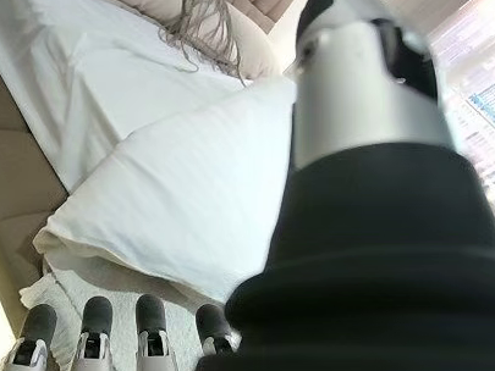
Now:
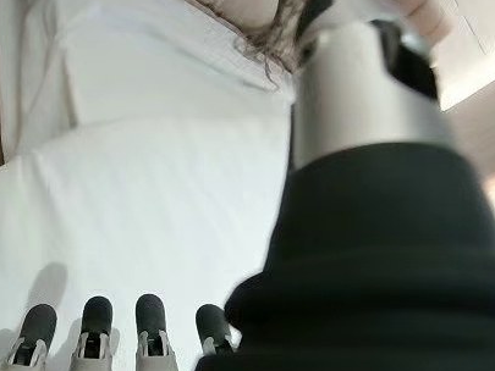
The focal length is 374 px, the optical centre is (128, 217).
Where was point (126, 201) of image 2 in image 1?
[187, 173]
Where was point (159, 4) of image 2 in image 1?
[109, 16]
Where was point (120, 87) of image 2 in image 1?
[122, 95]
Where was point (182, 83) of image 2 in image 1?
[150, 82]
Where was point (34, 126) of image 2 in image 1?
[71, 133]
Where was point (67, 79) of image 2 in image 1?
[92, 97]
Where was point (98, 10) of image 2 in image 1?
[83, 35]
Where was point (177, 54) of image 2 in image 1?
[137, 58]
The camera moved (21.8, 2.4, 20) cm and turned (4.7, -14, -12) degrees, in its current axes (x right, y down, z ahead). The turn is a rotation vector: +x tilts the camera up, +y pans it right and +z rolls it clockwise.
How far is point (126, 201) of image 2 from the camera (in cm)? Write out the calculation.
Match in image 1: (187, 173)
Lens distortion: small
Without the rotation = (187, 173) rotated by (-4.7, 14, 12) degrees = (291, 226)
Disparity in x = 291 - 126 = 165 px
Pixels from centre = 291 - 128 = 163 px
Depth = (focal length * move right - pixels from centre * move ahead) / disparity = (374 * 21.8 - 163 * 20) / 165 = (8153.2 - 3260) / 165 = 4893.2 / 165 = 29.7 cm
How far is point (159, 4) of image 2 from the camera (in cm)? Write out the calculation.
Match in image 1: (109, 16)
Lens distortion: small
Without the rotation = (109, 16) rotated by (-4.7, 14, 12) degrees = (239, 58)
Disparity in x = 239 - 159 = 80 px
Pixels from centre = 239 - 128 = 111 px
Depth = (focal length * move right - pixels from centre * move ahead) / disparity = (374 * 21.8 - 111 * 20) / 80 = (8153.2 - 2220) / 80 = 5933.2 / 80 = 74.2 cm
